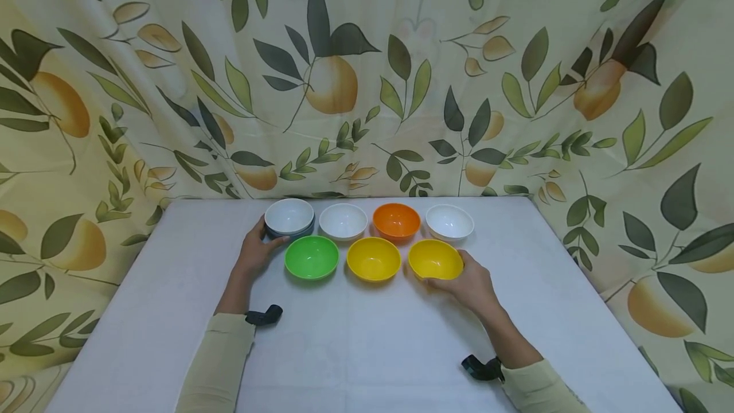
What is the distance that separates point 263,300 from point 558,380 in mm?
500

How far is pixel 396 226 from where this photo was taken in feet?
2.263

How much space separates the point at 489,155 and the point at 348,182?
1.162 feet

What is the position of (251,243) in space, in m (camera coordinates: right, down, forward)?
(-0.216, 0.084, 0.572)

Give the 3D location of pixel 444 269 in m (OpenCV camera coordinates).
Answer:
(0.191, 0.149, 0.589)

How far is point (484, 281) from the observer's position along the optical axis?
466 mm

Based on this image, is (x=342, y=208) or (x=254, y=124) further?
(x=342, y=208)

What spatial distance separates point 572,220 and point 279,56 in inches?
28.32

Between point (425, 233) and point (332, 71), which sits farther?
point (425, 233)

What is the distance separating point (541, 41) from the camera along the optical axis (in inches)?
18.61

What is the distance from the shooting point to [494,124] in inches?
23.89

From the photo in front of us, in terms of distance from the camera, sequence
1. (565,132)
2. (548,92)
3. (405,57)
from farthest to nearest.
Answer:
(565,132), (548,92), (405,57)

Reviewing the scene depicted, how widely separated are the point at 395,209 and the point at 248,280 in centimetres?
37.1

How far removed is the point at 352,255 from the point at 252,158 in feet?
1.071

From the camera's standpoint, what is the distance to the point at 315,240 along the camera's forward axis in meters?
0.591

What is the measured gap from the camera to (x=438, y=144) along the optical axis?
63.4cm

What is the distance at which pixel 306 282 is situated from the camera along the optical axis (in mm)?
584

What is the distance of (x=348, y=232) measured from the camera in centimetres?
64.2

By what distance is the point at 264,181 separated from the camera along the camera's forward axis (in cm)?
66.7

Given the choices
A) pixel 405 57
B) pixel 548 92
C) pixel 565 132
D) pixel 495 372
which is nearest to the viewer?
pixel 495 372

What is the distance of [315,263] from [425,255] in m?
0.240

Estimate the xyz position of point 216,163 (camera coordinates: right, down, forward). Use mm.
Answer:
(-328, -113, 649)

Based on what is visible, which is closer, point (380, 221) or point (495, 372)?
point (495, 372)
